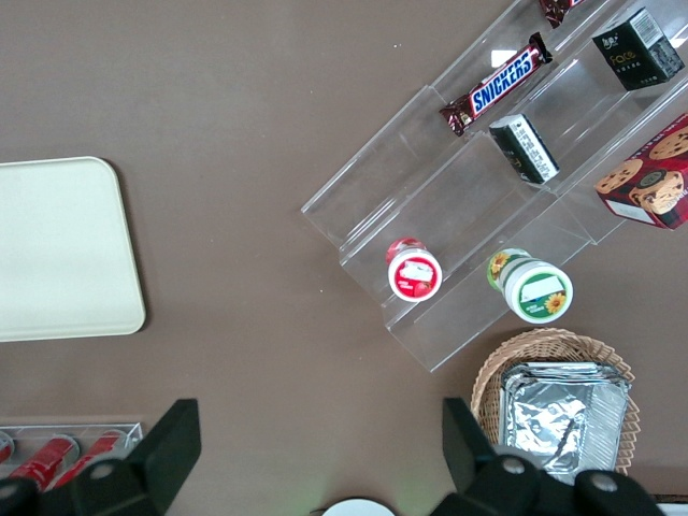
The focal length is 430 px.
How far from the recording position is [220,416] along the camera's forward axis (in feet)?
2.220

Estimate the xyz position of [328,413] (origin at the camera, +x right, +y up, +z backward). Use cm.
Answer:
(-3.5, -24.9, -66.9)

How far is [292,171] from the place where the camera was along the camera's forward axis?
580mm

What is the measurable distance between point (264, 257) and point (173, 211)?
14.2 cm

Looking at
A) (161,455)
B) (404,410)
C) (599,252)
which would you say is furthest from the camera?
(404,410)

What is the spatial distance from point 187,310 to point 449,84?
0.482 m

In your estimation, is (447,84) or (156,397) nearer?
(447,84)

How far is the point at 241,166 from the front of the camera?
1.903 feet

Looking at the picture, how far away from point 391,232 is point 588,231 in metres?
0.234

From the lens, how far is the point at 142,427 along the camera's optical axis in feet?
2.234

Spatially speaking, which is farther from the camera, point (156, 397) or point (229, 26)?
point (156, 397)

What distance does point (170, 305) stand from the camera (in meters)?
0.634

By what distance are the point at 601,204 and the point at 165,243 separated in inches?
22.05

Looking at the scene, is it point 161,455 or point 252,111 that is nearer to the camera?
point 161,455

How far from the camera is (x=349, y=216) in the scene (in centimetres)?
59.1

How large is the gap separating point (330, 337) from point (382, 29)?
1.385ft

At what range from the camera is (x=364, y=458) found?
685 mm

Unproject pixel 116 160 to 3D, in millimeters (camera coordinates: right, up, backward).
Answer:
(-318, 128, -584)

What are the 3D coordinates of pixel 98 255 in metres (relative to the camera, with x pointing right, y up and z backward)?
(-0.362, -0.001, -0.617)

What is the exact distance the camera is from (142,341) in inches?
25.57

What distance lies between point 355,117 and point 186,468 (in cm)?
49.7

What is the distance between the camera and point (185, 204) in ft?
1.957

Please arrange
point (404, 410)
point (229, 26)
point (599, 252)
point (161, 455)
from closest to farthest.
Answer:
1. point (161, 455)
2. point (229, 26)
3. point (599, 252)
4. point (404, 410)
